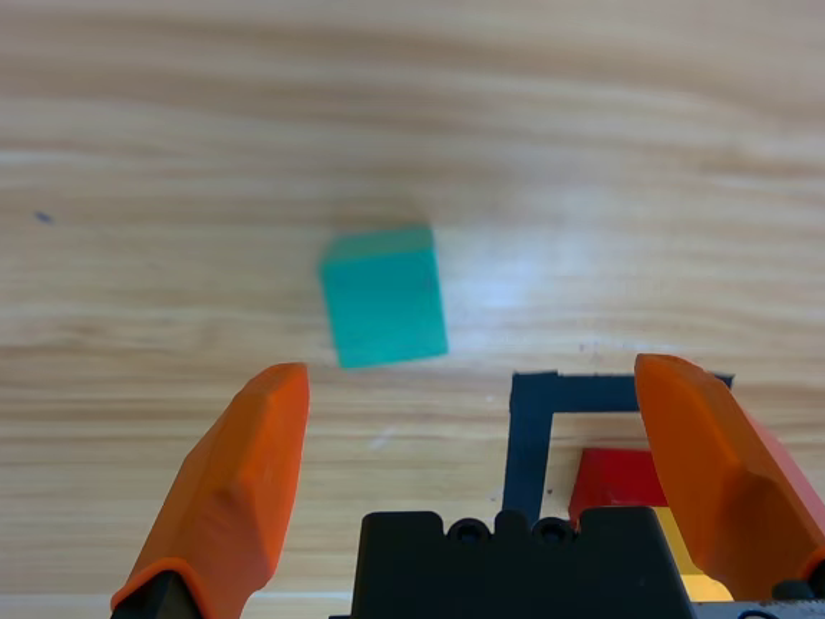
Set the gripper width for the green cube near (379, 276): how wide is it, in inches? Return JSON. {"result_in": 1.5}
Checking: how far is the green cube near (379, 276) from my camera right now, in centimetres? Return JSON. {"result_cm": 19.1}
